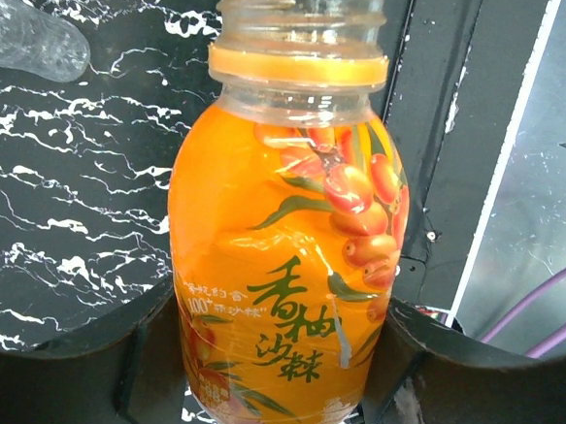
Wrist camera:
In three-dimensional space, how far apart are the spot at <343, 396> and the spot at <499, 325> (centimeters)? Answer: About 38.7 centimeters
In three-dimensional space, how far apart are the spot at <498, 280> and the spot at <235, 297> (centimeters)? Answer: About 41.4 centimeters
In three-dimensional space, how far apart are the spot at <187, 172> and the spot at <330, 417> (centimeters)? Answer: About 8.0 centimeters
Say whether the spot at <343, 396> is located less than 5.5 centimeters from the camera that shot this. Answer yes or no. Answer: No
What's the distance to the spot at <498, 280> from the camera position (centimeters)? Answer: About 41.2 centimeters
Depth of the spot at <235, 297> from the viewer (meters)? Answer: About 0.084 meters
